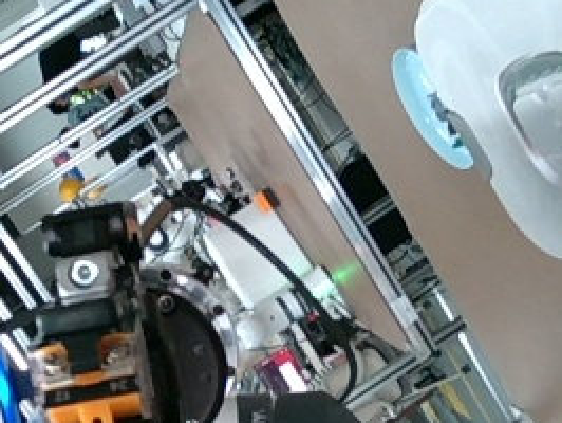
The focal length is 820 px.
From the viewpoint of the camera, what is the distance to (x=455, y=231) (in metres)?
1.43

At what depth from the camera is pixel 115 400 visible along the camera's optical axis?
0.21 m

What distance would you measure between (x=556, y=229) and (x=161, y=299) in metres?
0.41

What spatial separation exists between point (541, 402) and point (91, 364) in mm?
1446

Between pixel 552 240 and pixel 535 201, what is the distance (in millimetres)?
36

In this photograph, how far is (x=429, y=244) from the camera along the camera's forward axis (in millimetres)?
1608

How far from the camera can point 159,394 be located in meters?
0.31

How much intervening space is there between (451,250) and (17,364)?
121.8 centimetres

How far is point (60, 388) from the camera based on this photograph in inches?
8.34

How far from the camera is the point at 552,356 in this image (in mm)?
1332

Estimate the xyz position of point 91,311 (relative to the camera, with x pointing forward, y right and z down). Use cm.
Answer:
(22.4, -5.3, 2.8)

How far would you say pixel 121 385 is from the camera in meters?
0.21

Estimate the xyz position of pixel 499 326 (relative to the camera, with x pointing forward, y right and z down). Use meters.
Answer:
(1.494, 0.393, 0.210)

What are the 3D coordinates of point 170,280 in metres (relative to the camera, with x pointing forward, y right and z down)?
(0.388, -0.053, 0.033)

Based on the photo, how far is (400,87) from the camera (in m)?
1.19

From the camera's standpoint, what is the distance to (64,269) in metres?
0.26
